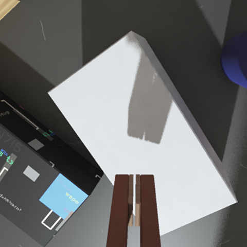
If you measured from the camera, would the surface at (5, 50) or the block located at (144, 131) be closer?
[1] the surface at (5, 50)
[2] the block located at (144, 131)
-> [2]
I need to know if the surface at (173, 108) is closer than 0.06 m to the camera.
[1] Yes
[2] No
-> [2]
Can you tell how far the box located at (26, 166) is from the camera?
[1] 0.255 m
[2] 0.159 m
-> [2]
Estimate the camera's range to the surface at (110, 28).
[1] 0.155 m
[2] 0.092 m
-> [1]
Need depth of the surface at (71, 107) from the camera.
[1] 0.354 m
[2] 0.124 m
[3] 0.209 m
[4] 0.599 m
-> [2]
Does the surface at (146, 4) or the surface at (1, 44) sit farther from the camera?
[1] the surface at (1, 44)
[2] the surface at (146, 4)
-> [1]
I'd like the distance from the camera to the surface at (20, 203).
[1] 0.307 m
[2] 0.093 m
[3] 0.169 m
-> [3]
